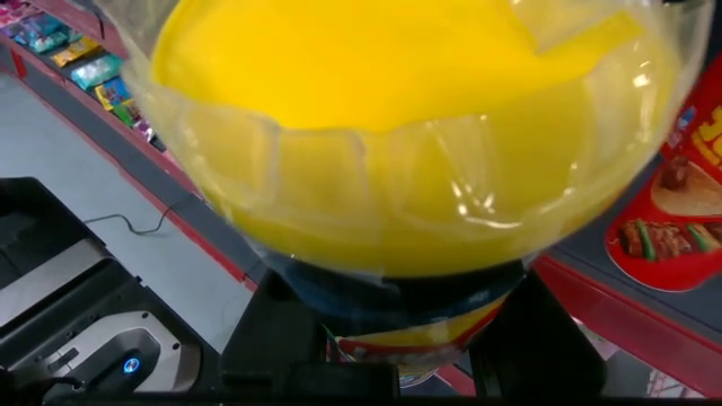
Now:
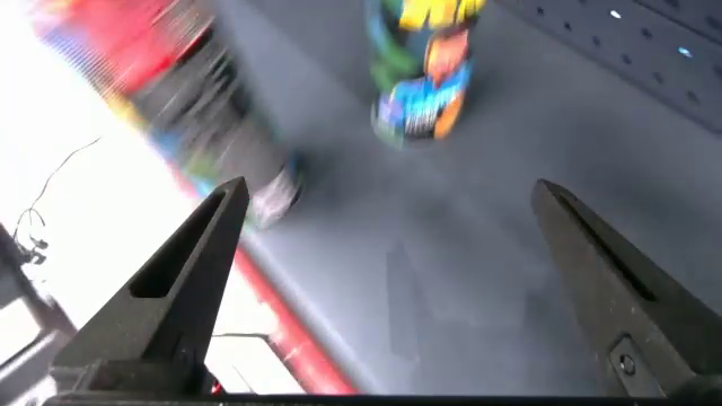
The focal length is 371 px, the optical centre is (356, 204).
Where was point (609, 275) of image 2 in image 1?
on the gripper
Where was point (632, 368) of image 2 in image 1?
on the gripper
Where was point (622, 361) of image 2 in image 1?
on the gripper
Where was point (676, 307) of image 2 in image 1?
on the gripper
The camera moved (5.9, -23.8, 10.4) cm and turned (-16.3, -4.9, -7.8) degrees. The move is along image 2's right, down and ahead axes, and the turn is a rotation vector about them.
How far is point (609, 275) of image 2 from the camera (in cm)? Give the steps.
Same point in image 1: it moves with the camera, so can't triangulate
Depth by eye ~ 8.6 cm
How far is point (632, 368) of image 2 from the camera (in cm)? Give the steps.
Same point in image 1: it moves with the camera, so can't triangulate
Depth by eye ~ 7.8 cm
